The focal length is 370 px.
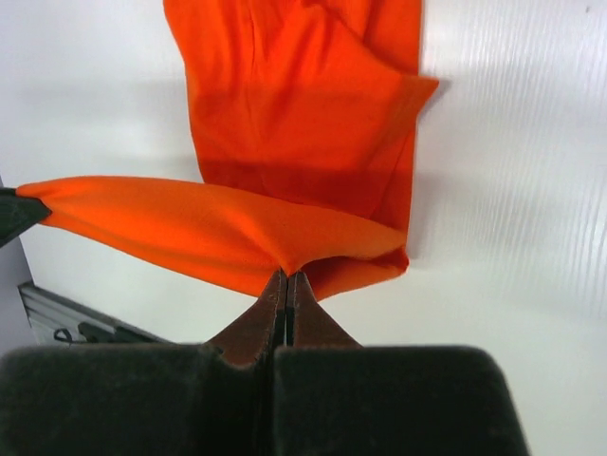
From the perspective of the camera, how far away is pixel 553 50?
8.61 inches

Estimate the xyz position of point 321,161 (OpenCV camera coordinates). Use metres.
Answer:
(0.013, -0.053, 0.295)

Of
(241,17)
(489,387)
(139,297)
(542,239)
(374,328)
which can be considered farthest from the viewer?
(139,297)

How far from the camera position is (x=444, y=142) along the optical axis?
0.860 feet

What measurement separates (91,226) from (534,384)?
13.40 inches

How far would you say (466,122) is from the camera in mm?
252

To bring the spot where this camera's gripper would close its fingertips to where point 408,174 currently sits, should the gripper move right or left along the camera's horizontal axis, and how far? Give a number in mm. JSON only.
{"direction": "right", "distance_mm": 82}

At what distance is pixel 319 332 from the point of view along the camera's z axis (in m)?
0.088

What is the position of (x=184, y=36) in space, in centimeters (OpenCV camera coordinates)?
(-10.1, -16.2, 31.4)

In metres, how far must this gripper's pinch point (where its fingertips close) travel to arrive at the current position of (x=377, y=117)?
0.161

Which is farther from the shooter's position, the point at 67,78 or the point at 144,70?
the point at 67,78

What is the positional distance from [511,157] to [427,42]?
0.095m

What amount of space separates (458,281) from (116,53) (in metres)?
0.389

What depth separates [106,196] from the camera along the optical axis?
220 mm

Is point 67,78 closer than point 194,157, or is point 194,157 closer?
point 194,157

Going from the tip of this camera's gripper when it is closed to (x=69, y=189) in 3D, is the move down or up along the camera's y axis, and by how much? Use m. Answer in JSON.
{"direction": "up", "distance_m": 0.045}

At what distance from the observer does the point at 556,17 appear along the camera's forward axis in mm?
214

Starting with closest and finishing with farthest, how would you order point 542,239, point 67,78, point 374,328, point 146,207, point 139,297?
point 146,207 < point 542,239 < point 374,328 < point 67,78 < point 139,297

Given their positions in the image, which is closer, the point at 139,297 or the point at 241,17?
the point at 241,17

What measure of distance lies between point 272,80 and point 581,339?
0.971ft

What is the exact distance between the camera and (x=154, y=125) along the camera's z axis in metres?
0.384

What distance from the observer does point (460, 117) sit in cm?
25.2

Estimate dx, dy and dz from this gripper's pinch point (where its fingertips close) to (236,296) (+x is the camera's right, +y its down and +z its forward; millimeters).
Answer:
(-69, 54, 263)

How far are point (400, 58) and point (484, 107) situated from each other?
64mm

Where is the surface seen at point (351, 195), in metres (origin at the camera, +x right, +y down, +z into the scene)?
(0.037, -0.027, 0.297)

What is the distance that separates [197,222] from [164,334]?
0.373 metres

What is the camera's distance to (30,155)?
1.685ft
